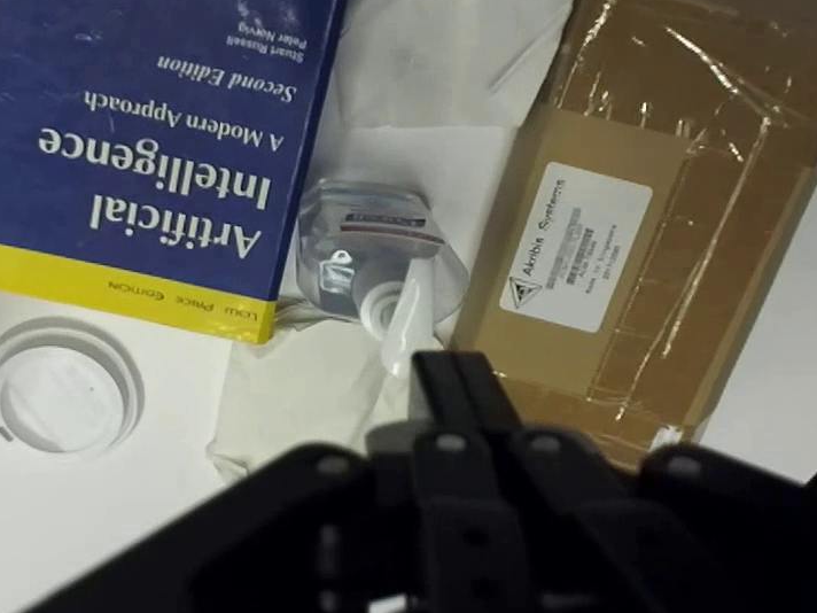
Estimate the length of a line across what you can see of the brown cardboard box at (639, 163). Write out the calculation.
Real size ≈ 13.5 cm
Edge pixels: (532, 114), (791, 234)
Size in pixels = √((791 − 532)² + (234 − 114)²) = 285 px
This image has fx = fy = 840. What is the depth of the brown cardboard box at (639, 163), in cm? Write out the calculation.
Depth = focal length × real size ÷ size in pixels = 840 × 13.5 ÷ 285 = 39.8 cm
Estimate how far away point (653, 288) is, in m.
0.417
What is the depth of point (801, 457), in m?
0.530
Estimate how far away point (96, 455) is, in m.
0.490
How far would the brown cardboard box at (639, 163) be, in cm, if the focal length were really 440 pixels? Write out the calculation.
Depth = focal length × real size ÷ size in pixels = 440 × 13.5 ÷ 285 = 20.8 cm
